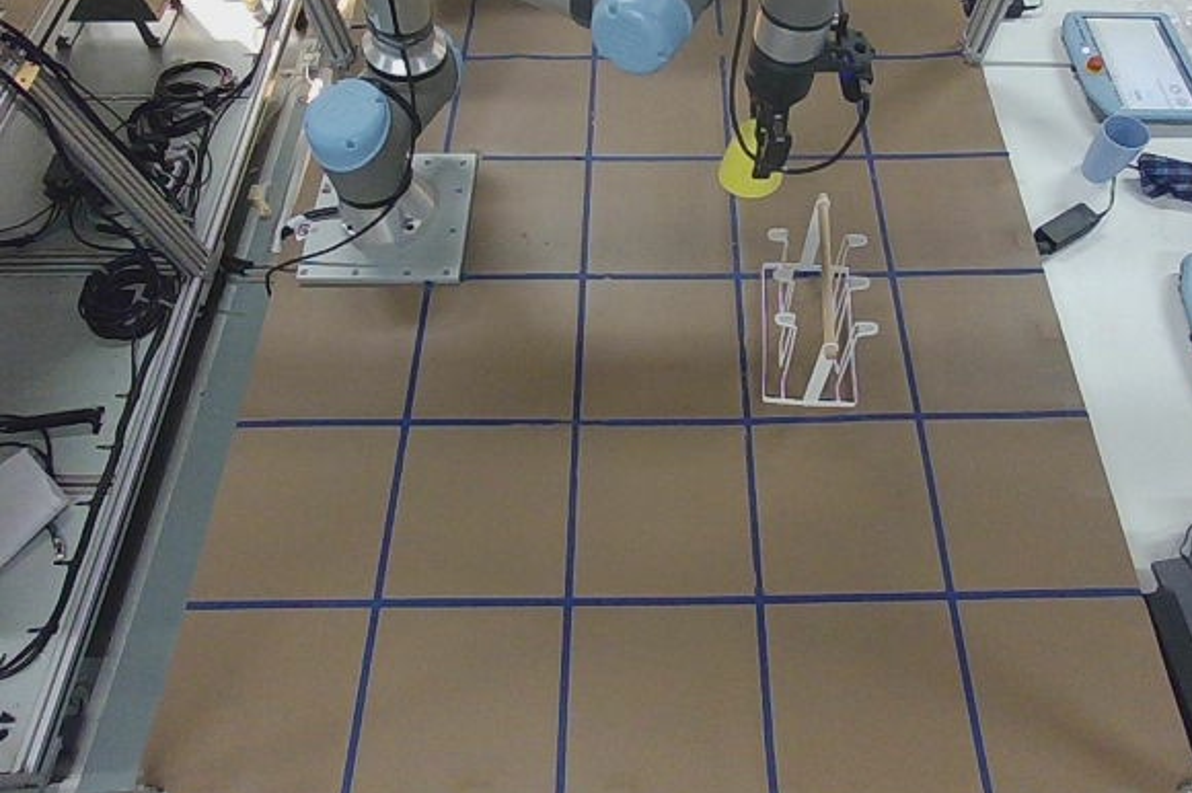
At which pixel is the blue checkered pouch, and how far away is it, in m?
(1160, 175), 1.330 m
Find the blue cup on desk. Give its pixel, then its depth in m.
(1121, 136), 1.315 m
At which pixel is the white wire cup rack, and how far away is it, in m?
(806, 303), 1.146 m
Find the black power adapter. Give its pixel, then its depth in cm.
(1049, 237), 127.6 cm
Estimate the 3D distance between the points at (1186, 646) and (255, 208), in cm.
236.5
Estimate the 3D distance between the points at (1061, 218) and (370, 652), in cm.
124.7
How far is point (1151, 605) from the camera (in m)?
0.94
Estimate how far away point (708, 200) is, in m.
1.25
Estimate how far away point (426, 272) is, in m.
1.17
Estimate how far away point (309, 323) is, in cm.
114.3
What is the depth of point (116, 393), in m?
1.79
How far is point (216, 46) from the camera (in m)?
2.39
